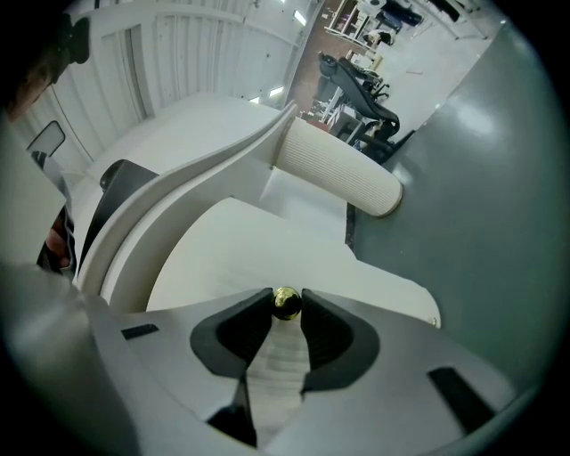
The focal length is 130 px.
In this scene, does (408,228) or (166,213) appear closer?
(166,213)

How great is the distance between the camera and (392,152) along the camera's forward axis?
882mm

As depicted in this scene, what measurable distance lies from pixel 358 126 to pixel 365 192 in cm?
54.6

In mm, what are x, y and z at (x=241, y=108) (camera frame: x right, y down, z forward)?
(-571, -1492, 1350)

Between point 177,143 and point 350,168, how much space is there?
1.327 m

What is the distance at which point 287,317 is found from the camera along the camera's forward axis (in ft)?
0.331

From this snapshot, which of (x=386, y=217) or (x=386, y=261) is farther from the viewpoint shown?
(x=386, y=217)

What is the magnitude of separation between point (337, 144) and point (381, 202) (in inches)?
15.14

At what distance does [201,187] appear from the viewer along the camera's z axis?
6.36 inches

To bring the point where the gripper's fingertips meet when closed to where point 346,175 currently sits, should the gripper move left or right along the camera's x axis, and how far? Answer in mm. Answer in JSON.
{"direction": "right", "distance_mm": 293}

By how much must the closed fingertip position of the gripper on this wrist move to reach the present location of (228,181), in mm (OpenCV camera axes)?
(-106, -137, 135)

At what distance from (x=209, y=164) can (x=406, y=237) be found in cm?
76.8

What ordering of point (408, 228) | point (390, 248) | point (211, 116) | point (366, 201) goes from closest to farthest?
point (408, 228) → point (390, 248) → point (366, 201) → point (211, 116)

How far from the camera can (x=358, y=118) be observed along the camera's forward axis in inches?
45.25

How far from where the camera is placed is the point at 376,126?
765 mm

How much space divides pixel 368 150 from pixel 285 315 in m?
1.247

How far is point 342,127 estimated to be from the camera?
1148 mm

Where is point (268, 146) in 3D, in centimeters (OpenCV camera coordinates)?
(-6.1, -26.7, 41.8)

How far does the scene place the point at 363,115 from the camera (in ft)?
3.132

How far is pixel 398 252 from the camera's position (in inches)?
20.45

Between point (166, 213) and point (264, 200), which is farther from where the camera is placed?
point (264, 200)

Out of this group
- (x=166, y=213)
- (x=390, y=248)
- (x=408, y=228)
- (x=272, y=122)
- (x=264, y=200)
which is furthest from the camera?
(x=264, y=200)

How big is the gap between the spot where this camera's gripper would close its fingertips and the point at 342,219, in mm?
974

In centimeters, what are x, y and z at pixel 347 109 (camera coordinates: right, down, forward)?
(67.5, -126.5, 113.3)

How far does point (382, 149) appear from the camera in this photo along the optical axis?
0.796 m

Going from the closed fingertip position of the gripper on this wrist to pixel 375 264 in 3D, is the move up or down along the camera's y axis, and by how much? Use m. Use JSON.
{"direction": "down", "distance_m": 0.160}

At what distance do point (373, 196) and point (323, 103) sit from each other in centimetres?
353.6
